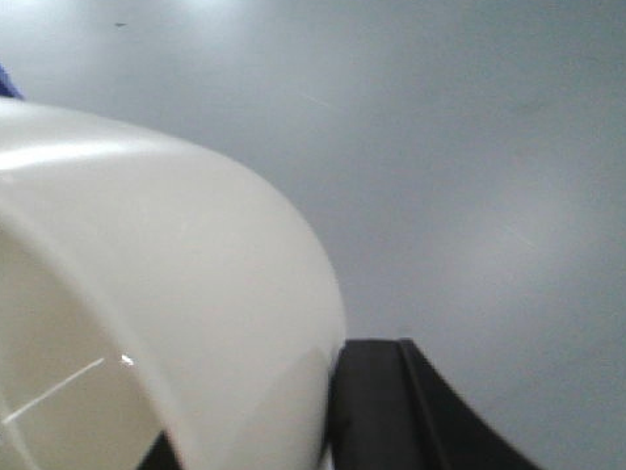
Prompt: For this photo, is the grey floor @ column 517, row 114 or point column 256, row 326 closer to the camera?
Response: point column 256, row 326

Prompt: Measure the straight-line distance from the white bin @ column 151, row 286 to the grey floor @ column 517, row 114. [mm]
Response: 1663 millimetres

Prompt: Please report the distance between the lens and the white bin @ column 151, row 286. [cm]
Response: 9.2 centimetres

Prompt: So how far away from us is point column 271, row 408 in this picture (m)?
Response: 0.096 metres

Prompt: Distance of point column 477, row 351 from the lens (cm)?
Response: 123.6 centimetres

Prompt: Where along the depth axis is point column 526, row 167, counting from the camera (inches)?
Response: 59.8 inches

